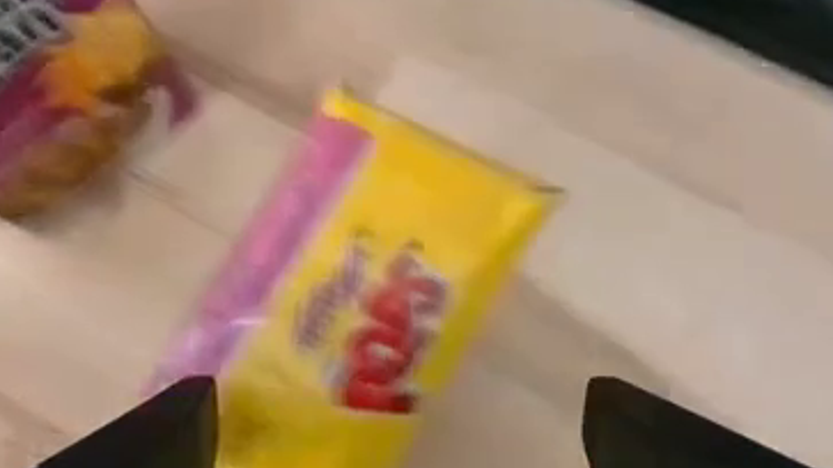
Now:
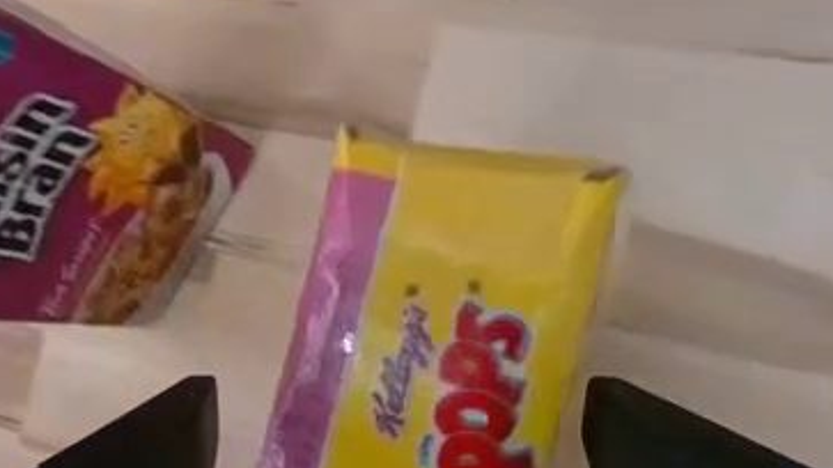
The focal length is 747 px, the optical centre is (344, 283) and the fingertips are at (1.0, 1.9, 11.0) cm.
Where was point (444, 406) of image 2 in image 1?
[357, 335]
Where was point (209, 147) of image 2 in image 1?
[163, 83]
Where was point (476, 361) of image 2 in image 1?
[398, 305]
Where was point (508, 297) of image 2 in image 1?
[440, 261]
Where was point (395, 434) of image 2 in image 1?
[309, 347]
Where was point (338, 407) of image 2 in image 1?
[266, 310]
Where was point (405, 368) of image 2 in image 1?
[334, 293]
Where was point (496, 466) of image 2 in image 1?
[385, 399]
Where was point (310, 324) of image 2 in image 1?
[263, 233]
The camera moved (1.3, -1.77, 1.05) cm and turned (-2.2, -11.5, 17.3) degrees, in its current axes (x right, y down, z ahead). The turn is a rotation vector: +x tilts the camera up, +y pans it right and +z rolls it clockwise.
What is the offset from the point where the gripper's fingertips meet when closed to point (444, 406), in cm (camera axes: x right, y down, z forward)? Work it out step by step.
Match in image 1: (357, 335)
Lens distortion: small
Without the rotation = (357, 335) rotated by (2.2, 11.5, -17.3) degrees = (518, 278)
Shift in y = 278 − 406 = -128 px
Pixels from centre = 278 − 283 = -5 px
Depth = (focal length × move down − pixels from centre × move ahead) / shift = (747 × (-1.77) − (-5) × 1.05) / (-128) = (-1322.19 − (-5.25)) / (-128) = -1316.94 / (-128) = 10.3 cm
Right of the camera = (x − centre x) × depth / focal length = (444 − 344) × 10.3 / 747 = 1.4 cm
Down from the camera = (y − centre y) × depth / focal length = (406 − 283) × 10.3 / 747 = 1.7 cm
Offset = (right, down, depth) − fingertips = (1.4, 1.7, 10.3) − (1.0, 1.9, 11.0) = (0.4, -0.2, -0.7) cm
Between the fingers? yes
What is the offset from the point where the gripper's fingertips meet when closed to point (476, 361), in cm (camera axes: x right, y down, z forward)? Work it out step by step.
Match in image 1: (398, 305)
Lens distortion: small
Without the rotation = (398, 305) rotated by (2.2, 11.5, -17.3) degrees = (551, 236)
Shift in y = 236 − 361 = -125 px
Pixels from centre = 236 − 283 = -47 px
Depth = (focal length × move down − pixels from centre × move ahead) / shift = (747 × (-1.77) − (-47) × 1.05) / (-125) = (-1322.19 − (-49.35)) / (-125) = -1272.84 / (-125) = 10.2 cm
Right of the camera = (x − centre x) × depth / focal length = (476 − 344) × 10.2 / 747 = 1.8 cm
Down from the camera = (y − centre y) × depth / focal length = (361 − 283) × 10.2 / 747 = 1.1 cm
Offset = (right, down, depth) − fingertips = (1.8, 1.1, 10.2) − (1.0, 1.9, 11.0) = (0.8, -0.8, -0.8) cm
Between the fingers? maybe
